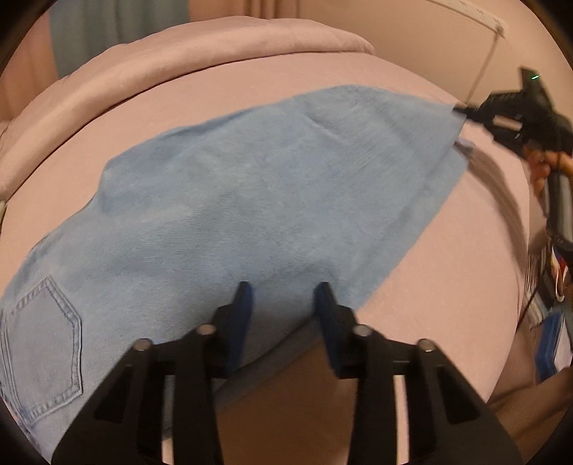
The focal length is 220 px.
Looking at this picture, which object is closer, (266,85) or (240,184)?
(240,184)

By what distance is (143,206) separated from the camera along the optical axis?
0.467ft

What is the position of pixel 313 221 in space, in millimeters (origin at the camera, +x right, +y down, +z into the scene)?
(19, -9, 142)

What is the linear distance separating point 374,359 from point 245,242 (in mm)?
98

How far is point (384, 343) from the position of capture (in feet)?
0.215

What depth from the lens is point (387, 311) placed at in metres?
0.116

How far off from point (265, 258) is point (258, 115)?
15.2 cm

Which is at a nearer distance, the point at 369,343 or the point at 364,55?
the point at 369,343

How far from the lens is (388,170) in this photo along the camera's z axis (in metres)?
0.169

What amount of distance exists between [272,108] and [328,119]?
2.36 inches

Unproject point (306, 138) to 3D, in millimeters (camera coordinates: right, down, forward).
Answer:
(20, -87, 183)

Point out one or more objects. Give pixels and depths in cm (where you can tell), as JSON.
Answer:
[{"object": "pink bed", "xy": [447, 286], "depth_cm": 12.1}, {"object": "pants", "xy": [250, 200], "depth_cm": 14.6}, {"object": "back pocket", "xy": [43, 343]}]

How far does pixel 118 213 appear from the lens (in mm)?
139

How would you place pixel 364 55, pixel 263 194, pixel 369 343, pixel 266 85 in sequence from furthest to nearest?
pixel 364 55, pixel 266 85, pixel 263 194, pixel 369 343

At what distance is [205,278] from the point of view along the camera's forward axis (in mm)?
121

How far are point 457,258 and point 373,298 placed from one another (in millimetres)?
86

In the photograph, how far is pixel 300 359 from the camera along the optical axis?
0.342 ft

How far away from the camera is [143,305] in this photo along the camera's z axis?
0.110m
